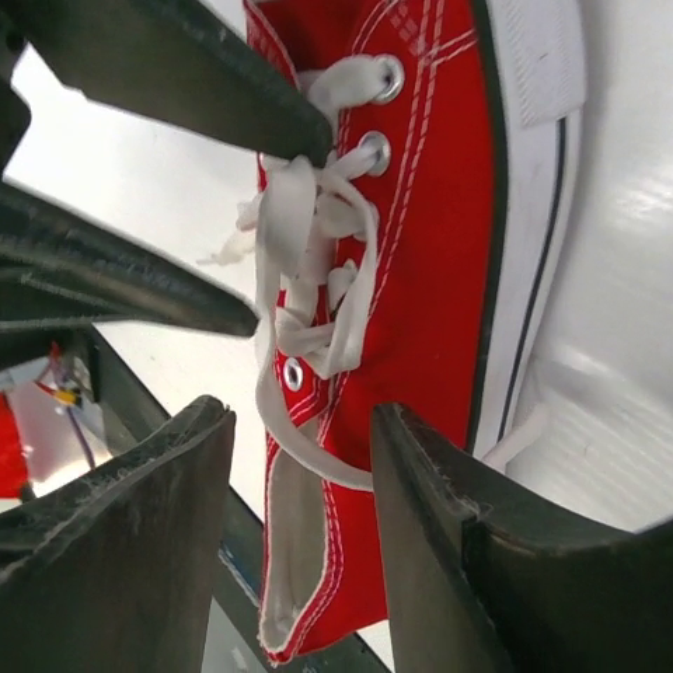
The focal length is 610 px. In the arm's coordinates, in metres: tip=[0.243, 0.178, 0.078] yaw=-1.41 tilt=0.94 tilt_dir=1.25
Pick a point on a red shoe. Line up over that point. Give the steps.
Red shoe: at (411, 234)
Going straight down, the gripper lands at: (353, 383)
Error right in the image ≈ 0.005 m
Error up in the image ≈ 0.040 m
Image right, in the arm's axes = (cos(yaw), sin(yaw)) = (cos(-1.41), sin(-1.41)) = (0.160, -0.987)
Image up, in the arm's axes = (-sin(yaw), cos(yaw)) = (0.987, 0.160)
Move = error right · image right + error up · image up = 0.005 · (0.160, -0.987) + 0.040 · (0.987, 0.160) = (0.040, 0.001) m
New position = tip + move = (0.243, 0.178) + (0.040, 0.001) = (0.283, 0.179) m
Length of the move = √(0.040² + 0.001²) = 0.040 m
Lined up to begin with (within 0.02 m)? 0.040 ≥ 0.02, so no
